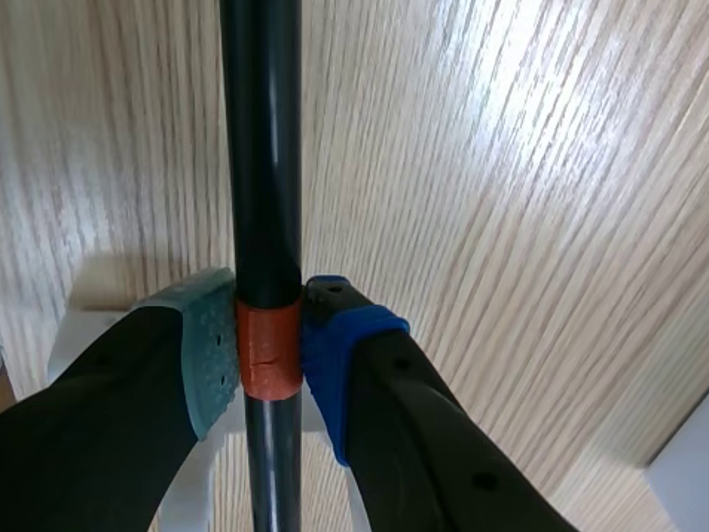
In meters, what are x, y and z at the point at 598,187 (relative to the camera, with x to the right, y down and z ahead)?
(0.062, -0.020, 0.151)

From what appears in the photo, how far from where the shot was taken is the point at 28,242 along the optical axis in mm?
135

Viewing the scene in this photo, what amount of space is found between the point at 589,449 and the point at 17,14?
23.5 cm

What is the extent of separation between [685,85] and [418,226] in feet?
0.226

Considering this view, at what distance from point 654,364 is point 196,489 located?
0.160 meters

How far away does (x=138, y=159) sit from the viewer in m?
0.126

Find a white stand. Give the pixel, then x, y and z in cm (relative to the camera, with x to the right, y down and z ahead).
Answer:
[190,526], at (-3.5, 5.5, 12.0)

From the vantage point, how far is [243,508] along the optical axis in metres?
0.225

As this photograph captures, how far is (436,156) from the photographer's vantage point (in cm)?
13.8

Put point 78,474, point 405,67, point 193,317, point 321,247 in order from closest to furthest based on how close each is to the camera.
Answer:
point 78,474 < point 193,317 < point 405,67 < point 321,247

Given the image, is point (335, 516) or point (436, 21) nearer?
point (436, 21)

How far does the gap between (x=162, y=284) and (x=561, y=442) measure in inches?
6.46

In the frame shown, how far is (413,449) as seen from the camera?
71 mm

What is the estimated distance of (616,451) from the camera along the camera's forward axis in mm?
237

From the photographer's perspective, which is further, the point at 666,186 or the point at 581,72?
the point at 666,186

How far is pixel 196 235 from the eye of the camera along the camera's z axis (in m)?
0.141

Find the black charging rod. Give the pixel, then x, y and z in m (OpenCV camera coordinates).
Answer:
(260,103), at (-0.014, -0.025, 0.088)

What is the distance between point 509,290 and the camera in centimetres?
17.0

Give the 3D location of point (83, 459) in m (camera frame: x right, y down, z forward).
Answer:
(-0.032, 0.023, 0.067)
